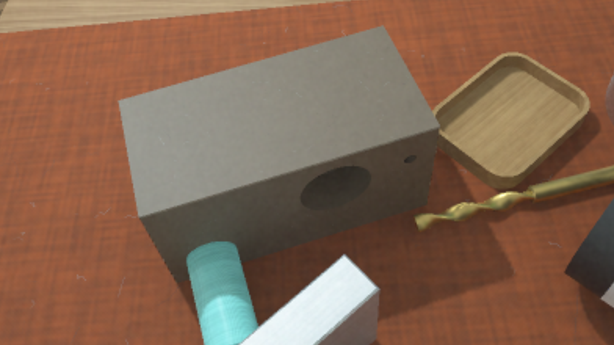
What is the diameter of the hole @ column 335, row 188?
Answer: 30mm
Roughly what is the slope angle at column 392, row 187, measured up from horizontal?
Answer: 90 deg
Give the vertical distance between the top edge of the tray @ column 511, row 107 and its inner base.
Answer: 9mm
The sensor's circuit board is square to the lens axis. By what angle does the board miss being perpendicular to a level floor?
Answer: 58 deg
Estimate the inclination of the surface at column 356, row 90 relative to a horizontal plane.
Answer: 0 deg
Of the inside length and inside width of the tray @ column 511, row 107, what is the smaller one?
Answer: 47mm
